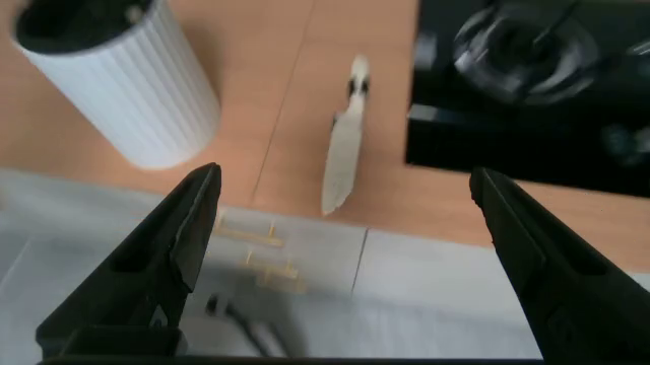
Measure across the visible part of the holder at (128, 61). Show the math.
Actual span ≈ 13.6 cm
Opposite edges: (80, 109), (173, 18)
Apparent span = √((173 − 80)² + (109 − 18)²) = 130 px
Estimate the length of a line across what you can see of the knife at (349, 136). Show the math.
Actual span ≈ 4.5 cm
Opposite edges: (331, 133), (361, 138)
Apparent span = √((361 − 331)² + (138 − 133)²) = 30 px
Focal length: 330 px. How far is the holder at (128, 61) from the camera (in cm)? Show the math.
Distance from the camera = focal length × actual span ÷ apparent span = 330 × 13.6 ÷ 130 = 34.5 cm
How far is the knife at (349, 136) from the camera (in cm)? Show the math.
Distance from the camera = focal length × actual span ÷ apparent span = 330 × 4.5 ÷ 30 = 49.5 cm
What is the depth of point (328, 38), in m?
0.578
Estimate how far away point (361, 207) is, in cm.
43.9
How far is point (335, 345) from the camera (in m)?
1.084
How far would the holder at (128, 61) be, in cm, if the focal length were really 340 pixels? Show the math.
Distance from the camera = focal length × actual span ÷ apparent span = 340 × 13.6 ÷ 130 = 35.6 cm
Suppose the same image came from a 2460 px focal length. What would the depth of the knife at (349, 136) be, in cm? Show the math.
Distance from the camera = focal length × actual span ÷ apparent span = 2460 × 4.5 ÷ 30 = 369.0 cm
